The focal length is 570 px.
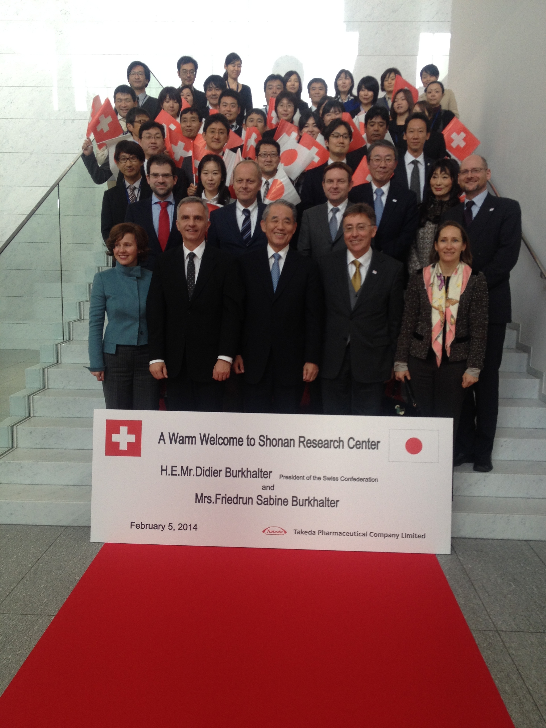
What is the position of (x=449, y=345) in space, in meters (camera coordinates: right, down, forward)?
(0.94, -0.10, 3.06)

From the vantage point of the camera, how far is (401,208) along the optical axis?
354cm

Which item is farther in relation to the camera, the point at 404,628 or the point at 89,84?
the point at 89,84

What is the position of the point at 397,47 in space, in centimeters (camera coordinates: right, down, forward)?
(196, -500, 902)

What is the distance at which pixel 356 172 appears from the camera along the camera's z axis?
398 cm

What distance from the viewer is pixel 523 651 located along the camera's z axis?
2215mm

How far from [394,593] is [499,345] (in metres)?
1.68

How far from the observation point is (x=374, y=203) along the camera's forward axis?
3.66 meters

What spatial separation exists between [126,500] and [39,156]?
25.5ft

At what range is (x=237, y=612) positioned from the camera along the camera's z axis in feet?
7.20

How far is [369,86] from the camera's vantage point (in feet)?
20.3

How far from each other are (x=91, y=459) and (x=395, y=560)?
1987 millimetres

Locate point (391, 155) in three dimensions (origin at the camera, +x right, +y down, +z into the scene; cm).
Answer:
(76, -133, 366)

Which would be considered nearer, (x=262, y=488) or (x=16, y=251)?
(x=262, y=488)

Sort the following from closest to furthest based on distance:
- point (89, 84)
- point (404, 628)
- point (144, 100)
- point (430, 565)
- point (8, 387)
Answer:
point (404, 628), point (430, 565), point (8, 387), point (144, 100), point (89, 84)

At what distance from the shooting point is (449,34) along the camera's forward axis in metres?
8.85

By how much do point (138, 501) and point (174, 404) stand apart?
62 centimetres

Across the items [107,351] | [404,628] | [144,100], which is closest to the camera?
[404,628]

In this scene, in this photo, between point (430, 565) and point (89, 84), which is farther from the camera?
point (89, 84)

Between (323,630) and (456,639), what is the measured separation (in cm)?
48

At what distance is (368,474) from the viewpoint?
2.63 m

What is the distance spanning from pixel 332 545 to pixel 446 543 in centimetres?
52

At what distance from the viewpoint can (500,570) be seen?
2.83m
